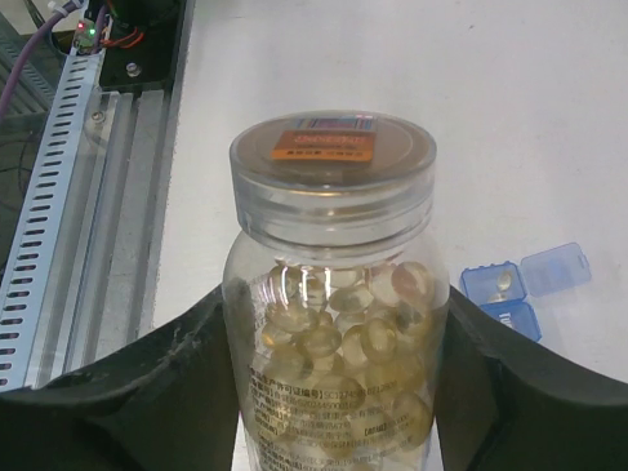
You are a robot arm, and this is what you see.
Tell me the distance from the camera to the spot at pixel (x=312, y=405). Use cm. Number only.
Answer:
10.1
The spot at pixel (x=397, y=129) from the spot at pixel (x=312, y=405), distance in cm? Number only.
Answer:
5.7
Report the depth difference of the spot at pixel (x=552, y=177) with respect to the spot at pixel (x=397, y=129). Use cm. Number only.
Answer:
28.1
please estimate depth for the spot at pixel (x=553, y=307)
Use cm. Number only.
Answer:
33.4
At what distance from the camera does the spot at pixel (x=382, y=94) appear in cm? Number only.
Answer:
43.3
Report the depth value at the spot at pixel (x=308, y=84). Use cm. Number only.
Answer:
44.9
What's the depth to the spot at pixel (x=154, y=181) in cm? Number only.
Answer:
42.7
